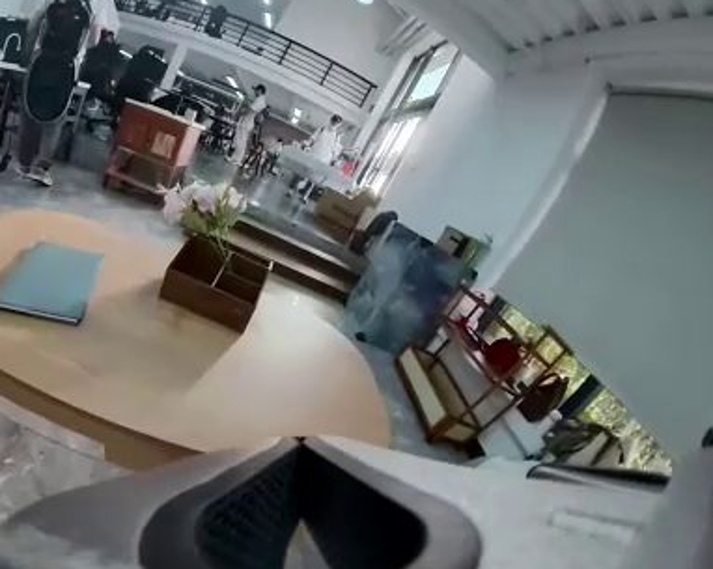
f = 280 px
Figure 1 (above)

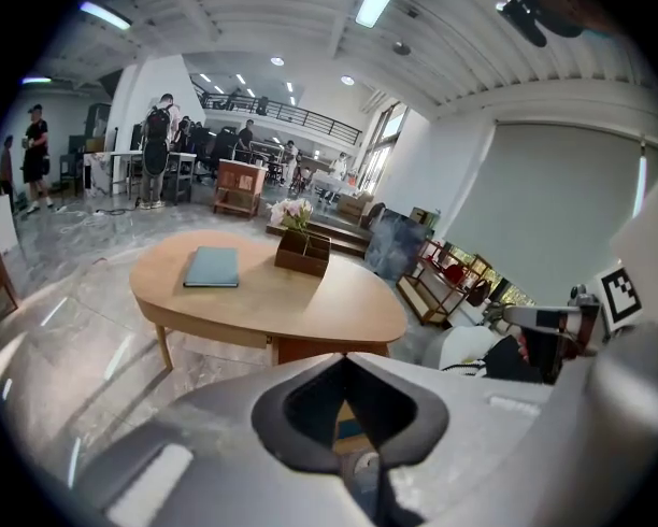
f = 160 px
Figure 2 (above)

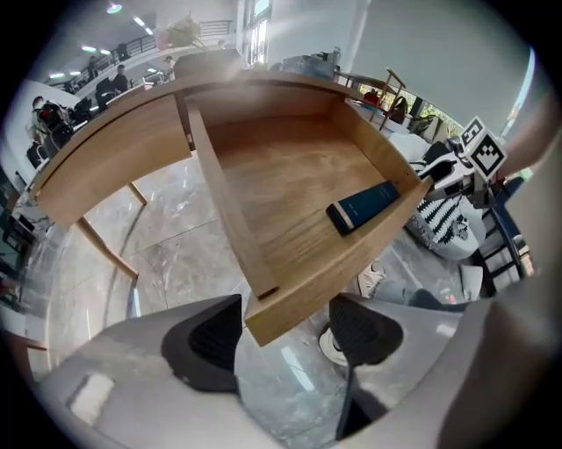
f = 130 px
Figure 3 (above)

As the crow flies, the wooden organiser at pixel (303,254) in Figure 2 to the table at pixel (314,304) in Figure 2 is 0.2 meters.
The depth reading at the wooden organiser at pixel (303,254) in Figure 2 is 0.6 meters.
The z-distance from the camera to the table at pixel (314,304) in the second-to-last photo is 0.5 meters.
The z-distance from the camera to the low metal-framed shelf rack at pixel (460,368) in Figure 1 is 1.7 meters.
